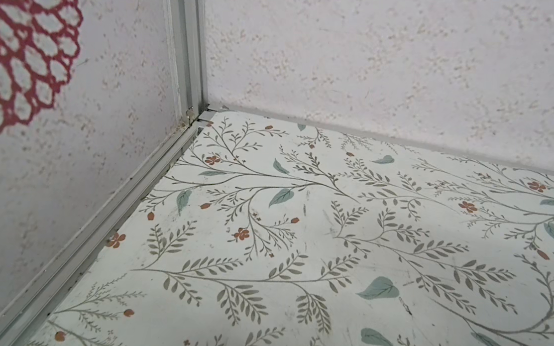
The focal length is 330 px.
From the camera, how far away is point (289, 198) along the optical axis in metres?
0.329

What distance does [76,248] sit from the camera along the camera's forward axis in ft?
0.953

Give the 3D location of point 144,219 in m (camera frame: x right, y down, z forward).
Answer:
(-0.122, 0.040, 0.292)

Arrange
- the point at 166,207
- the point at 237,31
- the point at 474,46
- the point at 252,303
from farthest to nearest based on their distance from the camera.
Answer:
the point at 237,31 > the point at 474,46 > the point at 166,207 > the point at 252,303

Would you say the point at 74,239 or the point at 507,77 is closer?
the point at 74,239

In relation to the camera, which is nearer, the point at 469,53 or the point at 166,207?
the point at 166,207

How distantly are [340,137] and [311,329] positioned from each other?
245 mm

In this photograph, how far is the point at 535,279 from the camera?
0.915 ft

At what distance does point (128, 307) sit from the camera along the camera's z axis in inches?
8.94

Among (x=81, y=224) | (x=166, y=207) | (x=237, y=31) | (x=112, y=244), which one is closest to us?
(x=112, y=244)

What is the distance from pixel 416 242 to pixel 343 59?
233mm

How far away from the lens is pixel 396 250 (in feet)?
0.953

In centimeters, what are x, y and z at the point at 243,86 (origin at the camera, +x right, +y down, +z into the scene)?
(-5.3, -11.5, 48.4)

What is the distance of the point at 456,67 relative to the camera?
15.98 inches

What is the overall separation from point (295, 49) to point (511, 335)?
0.352 meters

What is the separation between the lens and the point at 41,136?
27.1 cm

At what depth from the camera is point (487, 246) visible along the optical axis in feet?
0.991

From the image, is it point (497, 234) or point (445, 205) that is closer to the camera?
point (497, 234)

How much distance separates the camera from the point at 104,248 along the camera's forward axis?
26.4 centimetres

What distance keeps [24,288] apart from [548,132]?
0.573 meters

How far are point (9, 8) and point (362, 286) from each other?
323mm

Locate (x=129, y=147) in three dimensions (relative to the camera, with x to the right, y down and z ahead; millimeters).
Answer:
(-177, -28, 385)

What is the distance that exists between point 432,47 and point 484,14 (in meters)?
0.052
